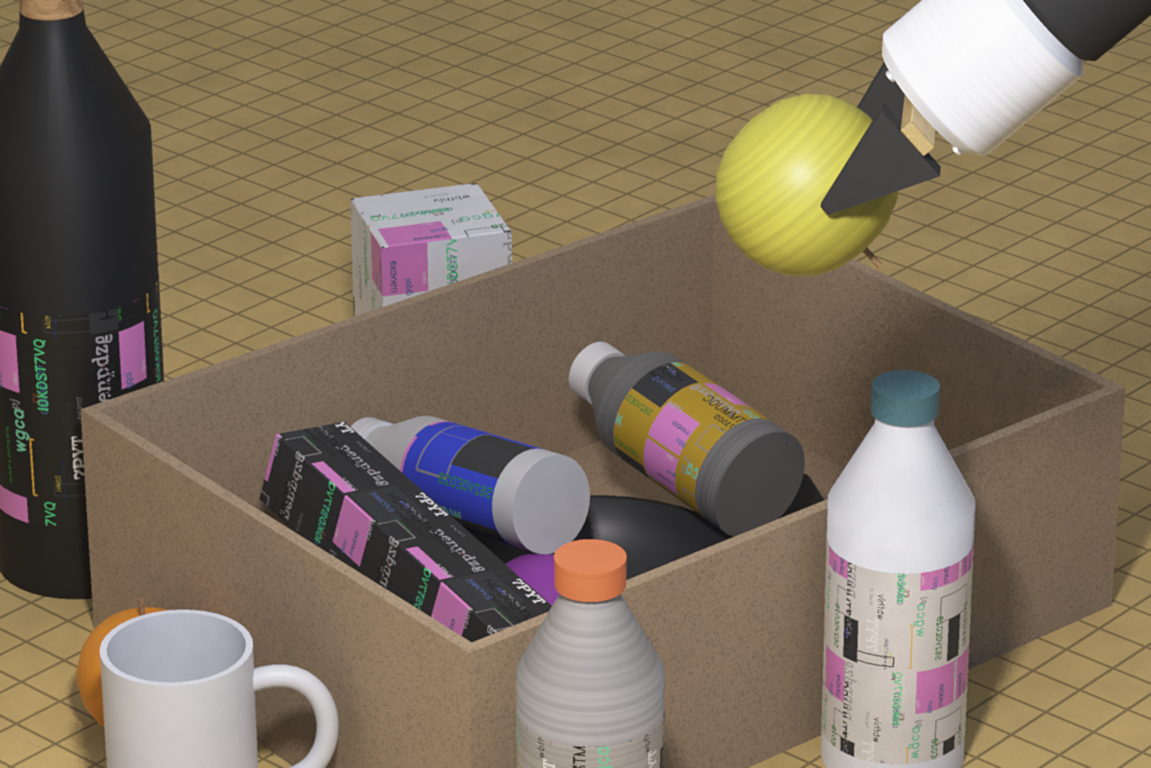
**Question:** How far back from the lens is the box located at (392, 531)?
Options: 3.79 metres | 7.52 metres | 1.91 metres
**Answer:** 1.91 metres

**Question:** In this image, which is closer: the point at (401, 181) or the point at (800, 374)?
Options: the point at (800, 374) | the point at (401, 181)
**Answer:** the point at (800, 374)

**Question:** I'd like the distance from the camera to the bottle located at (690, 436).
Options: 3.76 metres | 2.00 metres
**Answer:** 2.00 metres

